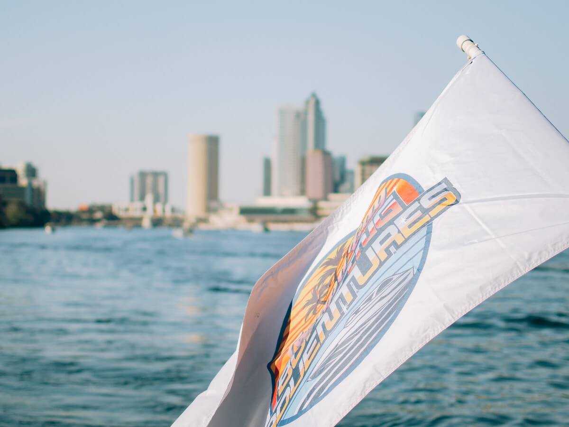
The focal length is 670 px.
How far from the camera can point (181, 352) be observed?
438 inches

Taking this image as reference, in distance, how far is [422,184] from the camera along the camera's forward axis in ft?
7.55

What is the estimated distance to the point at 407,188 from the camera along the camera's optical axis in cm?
236

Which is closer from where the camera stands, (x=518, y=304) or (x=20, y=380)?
(x=20, y=380)

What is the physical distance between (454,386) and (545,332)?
20.8ft

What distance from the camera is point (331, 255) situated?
2.80 metres

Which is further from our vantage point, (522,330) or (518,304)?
(518,304)

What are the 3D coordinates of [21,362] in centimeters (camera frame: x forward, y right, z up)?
(1020, -400, -226)

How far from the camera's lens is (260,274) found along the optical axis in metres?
31.1

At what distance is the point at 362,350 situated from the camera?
2158 millimetres

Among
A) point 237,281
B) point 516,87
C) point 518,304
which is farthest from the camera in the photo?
point 237,281

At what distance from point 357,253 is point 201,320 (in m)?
13.2

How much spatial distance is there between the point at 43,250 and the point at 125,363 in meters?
46.4

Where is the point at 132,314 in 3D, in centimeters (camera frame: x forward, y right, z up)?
(1606, -365, -242)

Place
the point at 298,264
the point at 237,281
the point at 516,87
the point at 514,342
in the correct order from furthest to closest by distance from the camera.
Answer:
1. the point at 237,281
2. the point at 514,342
3. the point at 298,264
4. the point at 516,87

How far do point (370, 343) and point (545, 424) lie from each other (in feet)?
18.9

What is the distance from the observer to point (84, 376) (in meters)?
9.09

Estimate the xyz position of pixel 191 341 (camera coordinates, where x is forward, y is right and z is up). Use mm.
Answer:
(12227, -1696, -2326)

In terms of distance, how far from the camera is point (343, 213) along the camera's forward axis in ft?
9.35

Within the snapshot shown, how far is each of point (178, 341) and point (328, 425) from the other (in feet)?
34.0

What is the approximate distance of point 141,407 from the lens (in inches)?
299

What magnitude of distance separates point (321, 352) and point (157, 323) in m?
12.8

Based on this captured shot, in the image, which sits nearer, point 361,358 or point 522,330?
point 361,358
